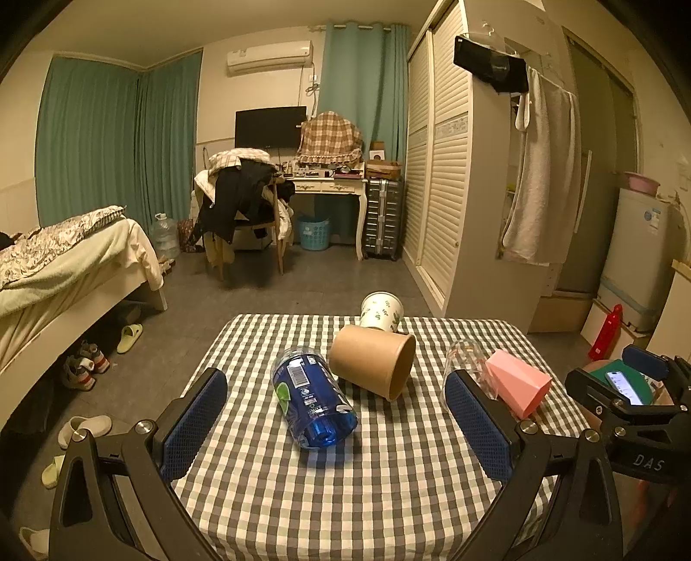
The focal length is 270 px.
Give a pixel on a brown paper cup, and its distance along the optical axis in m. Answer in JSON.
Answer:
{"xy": [374, 360], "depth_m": 0.291}

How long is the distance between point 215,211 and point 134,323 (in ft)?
2.774

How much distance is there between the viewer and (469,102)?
817 millimetres

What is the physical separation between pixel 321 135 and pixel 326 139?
0.069 m

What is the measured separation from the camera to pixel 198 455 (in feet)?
0.737

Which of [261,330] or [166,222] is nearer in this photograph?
[261,330]

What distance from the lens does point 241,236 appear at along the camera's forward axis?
88.92 inches

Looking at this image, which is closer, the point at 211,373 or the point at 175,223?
the point at 211,373

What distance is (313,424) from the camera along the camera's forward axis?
0.227 meters

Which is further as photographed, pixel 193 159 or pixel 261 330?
pixel 193 159

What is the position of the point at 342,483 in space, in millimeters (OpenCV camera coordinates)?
(6, 185, 214)

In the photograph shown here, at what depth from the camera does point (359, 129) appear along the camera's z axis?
2.180m

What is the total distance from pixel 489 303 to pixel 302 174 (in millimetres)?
1839

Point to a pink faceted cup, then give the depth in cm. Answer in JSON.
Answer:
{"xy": [518, 386], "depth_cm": 26.4}

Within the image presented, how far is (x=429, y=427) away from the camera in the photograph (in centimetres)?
27.4

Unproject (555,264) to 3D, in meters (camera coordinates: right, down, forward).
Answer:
(1.233, -0.176, 1.110)

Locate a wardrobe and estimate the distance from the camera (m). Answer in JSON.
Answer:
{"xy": [454, 173], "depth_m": 1.256}

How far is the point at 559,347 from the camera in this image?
1.165 metres

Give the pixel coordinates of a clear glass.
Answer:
(469, 363)

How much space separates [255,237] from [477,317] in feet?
6.153

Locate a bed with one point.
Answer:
[65,268]

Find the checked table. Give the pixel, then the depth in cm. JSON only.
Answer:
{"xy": [346, 496], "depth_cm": 20.0}

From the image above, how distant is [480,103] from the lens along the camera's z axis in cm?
79.1
